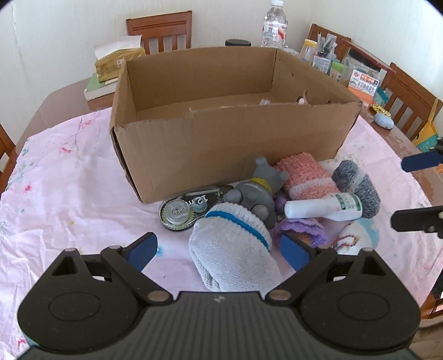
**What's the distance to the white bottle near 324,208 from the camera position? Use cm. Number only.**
17.6

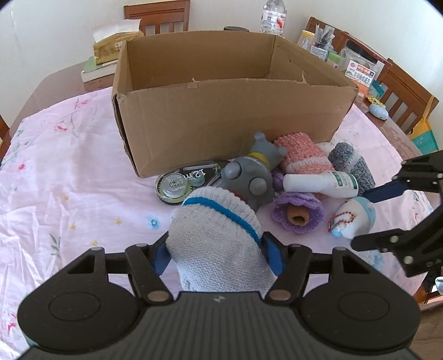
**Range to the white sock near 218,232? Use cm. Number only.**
12.1

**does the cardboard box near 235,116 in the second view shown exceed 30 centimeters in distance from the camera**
no

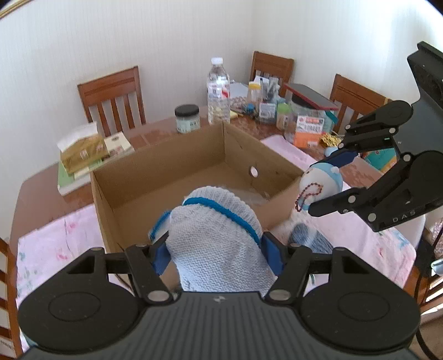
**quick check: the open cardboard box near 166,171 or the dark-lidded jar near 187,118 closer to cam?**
open cardboard box

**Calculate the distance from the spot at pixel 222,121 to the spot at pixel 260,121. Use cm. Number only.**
26.9

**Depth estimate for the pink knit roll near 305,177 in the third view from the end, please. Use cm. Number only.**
21.1

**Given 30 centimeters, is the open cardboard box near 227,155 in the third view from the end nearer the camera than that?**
yes

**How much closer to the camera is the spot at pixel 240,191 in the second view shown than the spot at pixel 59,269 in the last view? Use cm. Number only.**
8.0

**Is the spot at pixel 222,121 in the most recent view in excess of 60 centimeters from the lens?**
no

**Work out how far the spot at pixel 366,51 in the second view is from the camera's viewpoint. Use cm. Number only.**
28.7

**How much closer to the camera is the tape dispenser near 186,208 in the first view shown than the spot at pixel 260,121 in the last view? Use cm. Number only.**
42.8

